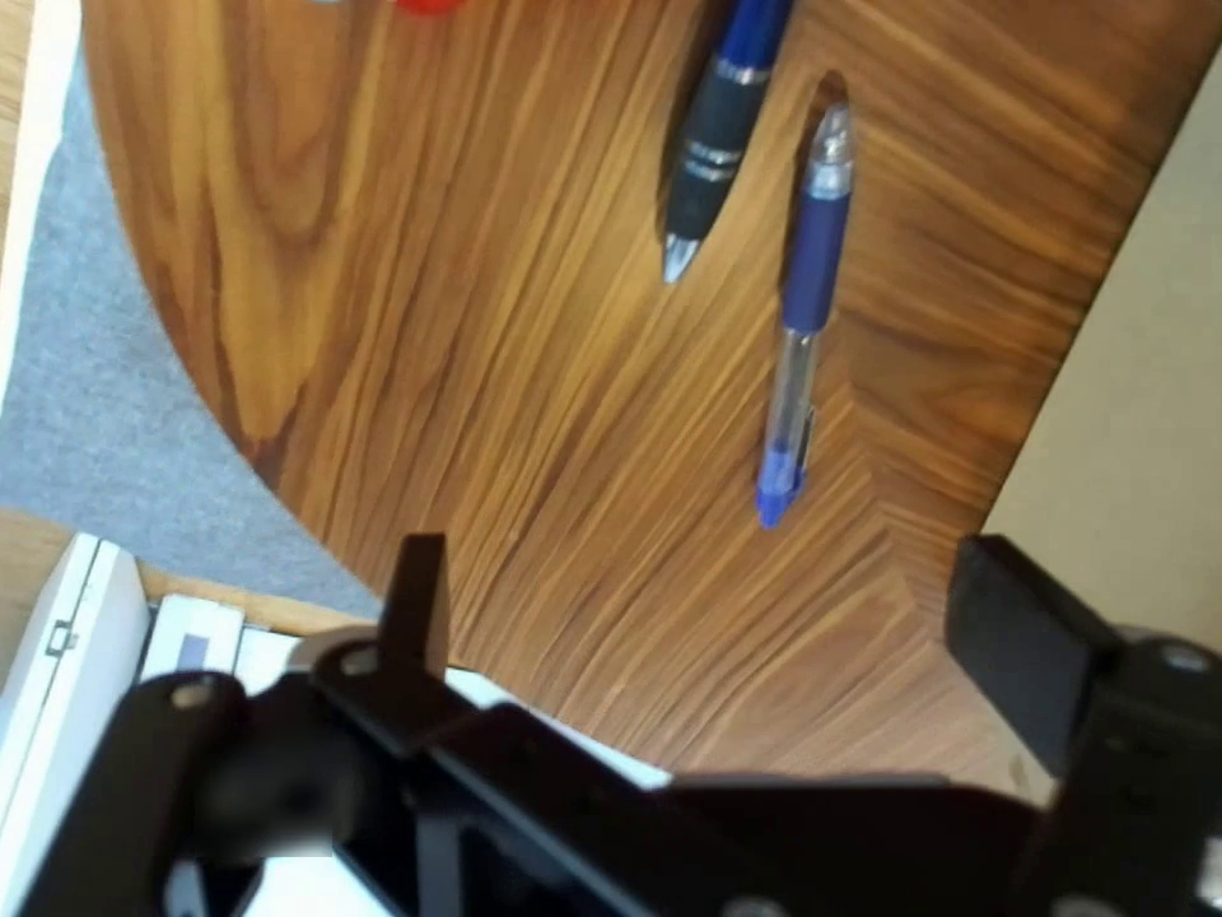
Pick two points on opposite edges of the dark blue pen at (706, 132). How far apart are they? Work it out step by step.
Actual span ≈ 1.4 cm
Edge pixels: (681, 123), (747, 148)
Span in pixels = √((747 − 681)² + (148 − 123)²) = 71 px
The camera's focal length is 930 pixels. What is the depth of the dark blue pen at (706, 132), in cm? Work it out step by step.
Distance from the camera = focal length × actual span ÷ span in pixels = 930 × 1.4 ÷ 71 = 18.3 cm
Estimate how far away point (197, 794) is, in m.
0.092
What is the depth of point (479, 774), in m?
0.087
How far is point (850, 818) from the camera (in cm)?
9.0
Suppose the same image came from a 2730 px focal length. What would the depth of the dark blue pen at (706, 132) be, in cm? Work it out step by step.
Distance from the camera = focal length × actual span ÷ span in pixels = 2730 × 1.4 ÷ 71 = 53.8 cm
